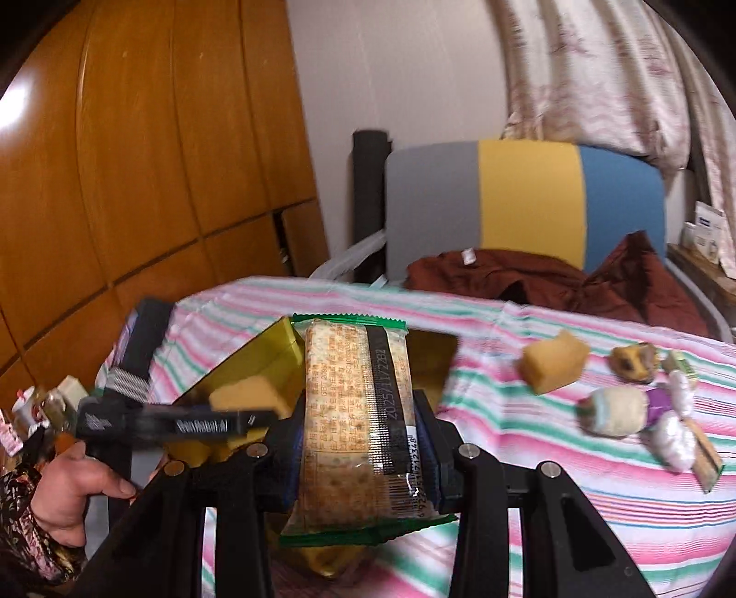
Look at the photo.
[request] Compute the depth of pixel (341, 436) in camera coordinates. (Unit: millimetres)
[reply] 89 millimeters
[request] Tell me the distance from the viewpoint to pixel (479, 314). (Unit: millimetres)
[reply] 424 millimeters
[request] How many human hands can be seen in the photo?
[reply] One human hand can be seen, at the left side.
[request] At what distance from the camera does the cracker packet at pixel (354, 414) appear (millimetres)?
[reply] 95 millimeters
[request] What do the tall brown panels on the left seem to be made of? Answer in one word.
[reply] Wood
[request] Measure the straight-line distance from pixel (479, 314) to the cracker packet at pixel (354, 414). (Unit: millimetres)
[reply] 383 millimeters
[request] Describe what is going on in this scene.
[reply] A black gripper is holding up a clear packet of crackers with green ends above a table with a striped cloth. Behind it is an open gold-coloured box, with several small items lying on the cloth to the right and a person's hand holding another black device on the left. A chair with a grey, yellow and blue back stands behind the table, near wooden panels and a curtain.
